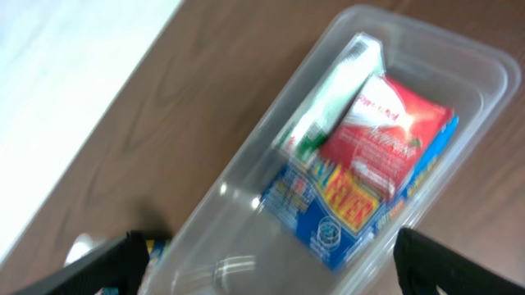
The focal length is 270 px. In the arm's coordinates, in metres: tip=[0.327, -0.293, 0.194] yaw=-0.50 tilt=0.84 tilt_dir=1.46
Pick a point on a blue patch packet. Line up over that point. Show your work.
Blue patch packet: at (336, 215)
Where the gripper would land: (334, 236)
Gap right in the image ≈ 0.004 m
Gap up in the image ≈ 0.018 m
Image right, in the arm's axes = (cos(yaw), sin(yaw)) = (cos(-0.50), sin(-0.50)) = (0.878, -0.479)
Image up, in the arm's axes = (-sin(yaw), cos(yaw)) = (0.479, 0.878)
Move = gap right · image right + gap up · image up = 0.004 · (0.878, -0.479) + 0.018 · (0.479, 0.878) = (0.012, 0.014) m
Target = tip + move = (0.327, -0.293) + (0.012, 0.014) = (0.339, -0.279) m
Length of the move = √(0.012² + 0.014²) = 0.018 m
Already lined up (within 0.02 m)? 0.018 < 0.02, so yes
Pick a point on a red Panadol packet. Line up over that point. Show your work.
Red Panadol packet: at (383, 135)
Where the gripper would land: (334, 236)
Gap right in the image ≈ 0.050 m
Gap up in the image ≈ 0.077 m
Image right, in the arm's axes = (cos(yaw), sin(yaw)) = (cos(-0.50), sin(-0.50)) = (0.878, -0.479)
Image up, in the arm's axes = (-sin(yaw), cos(yaw)) = (0.479, 0.878)
Move = gap right · image right + gap up · image up = 0.050 · (0.878, -0.479) + 0.077 · (0.479, 0.878) = (0.081, 0.044) m
Target = tip + move = (0.327, -0.293) + (0.081, 0.044) = (0.408, -0.249) m
Length of the move = √(0.081² + 0.044²) = 0.092 m
Already lined up (within 0.02 m)? 0.092 ≥ 0.02, so no
